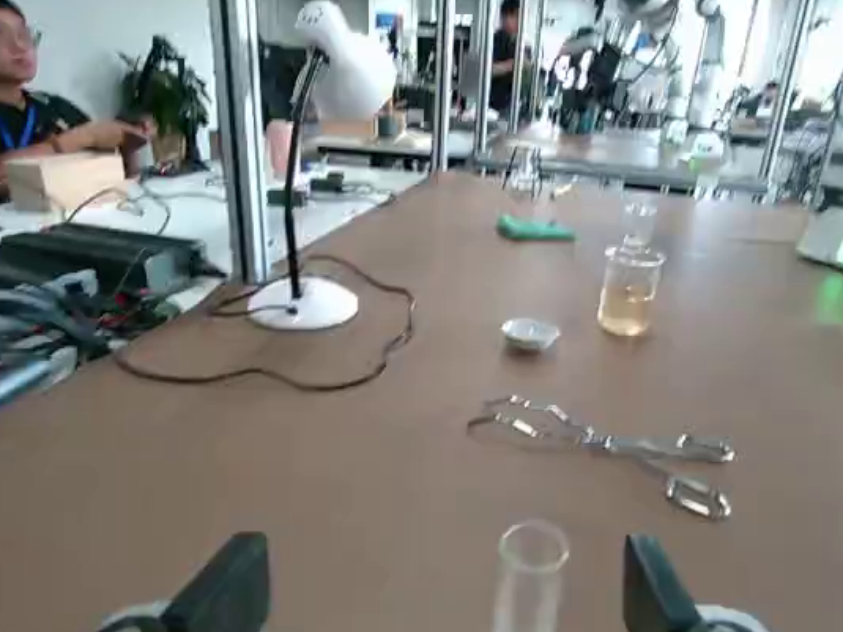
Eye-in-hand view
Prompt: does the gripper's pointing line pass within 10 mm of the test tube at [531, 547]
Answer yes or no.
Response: No

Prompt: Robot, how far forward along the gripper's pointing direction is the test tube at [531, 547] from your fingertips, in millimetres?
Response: 8

